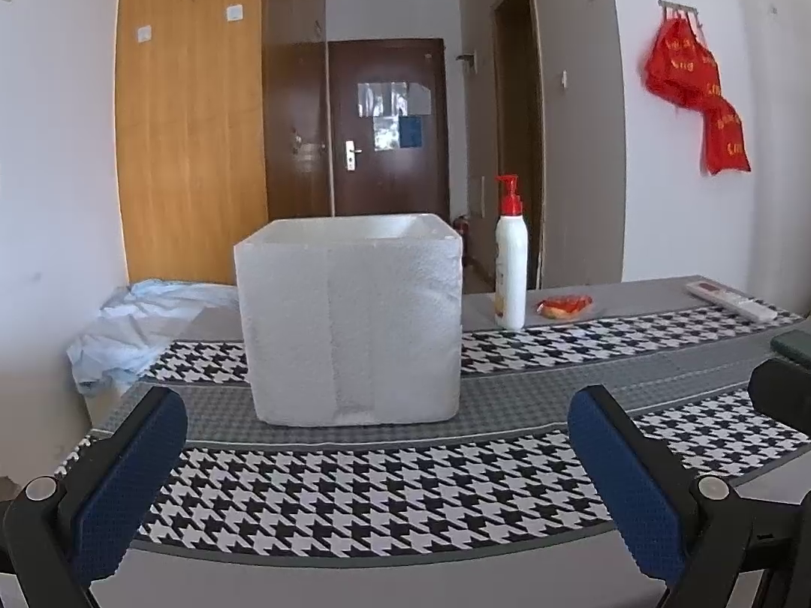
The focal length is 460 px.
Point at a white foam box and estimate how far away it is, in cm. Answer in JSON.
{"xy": [348, 318], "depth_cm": 36.0}
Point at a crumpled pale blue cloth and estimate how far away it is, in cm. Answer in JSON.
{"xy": [148, 326], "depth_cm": 130.5}
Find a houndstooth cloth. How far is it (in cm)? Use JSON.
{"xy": [373, 483], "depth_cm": 30.6}
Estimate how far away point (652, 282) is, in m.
0.74
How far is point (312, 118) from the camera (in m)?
2.85
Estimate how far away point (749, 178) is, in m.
1.46
